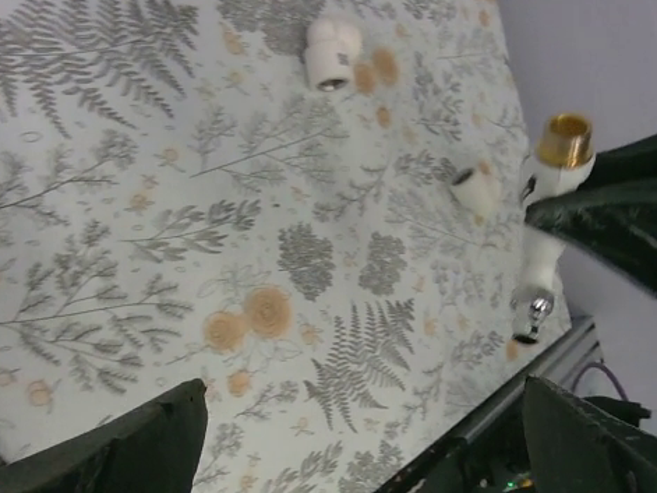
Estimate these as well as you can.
To grasp the small white elbow fitting at <335, 38>, the gripper must open about 4.1 cm.
